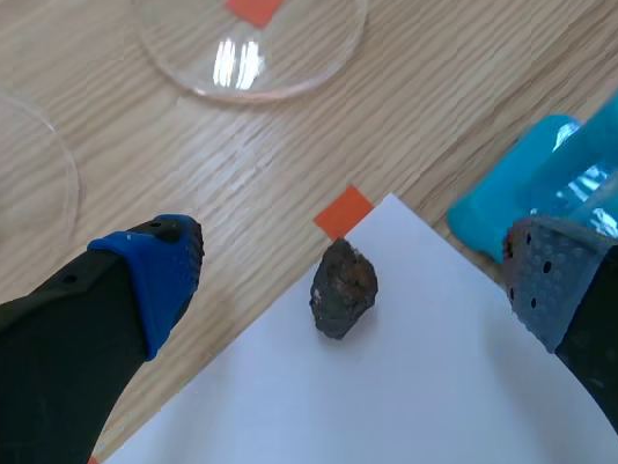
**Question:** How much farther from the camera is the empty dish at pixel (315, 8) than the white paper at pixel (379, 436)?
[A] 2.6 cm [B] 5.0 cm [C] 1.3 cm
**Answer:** [B] 5.0 cm

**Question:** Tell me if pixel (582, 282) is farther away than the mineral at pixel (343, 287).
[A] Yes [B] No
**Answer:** [B] No

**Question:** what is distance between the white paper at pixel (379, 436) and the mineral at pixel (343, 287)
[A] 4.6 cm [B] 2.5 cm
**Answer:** [A] 4.6 cm

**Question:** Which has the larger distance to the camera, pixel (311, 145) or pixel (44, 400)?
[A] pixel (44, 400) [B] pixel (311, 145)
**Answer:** [B] pixel (311, 145)

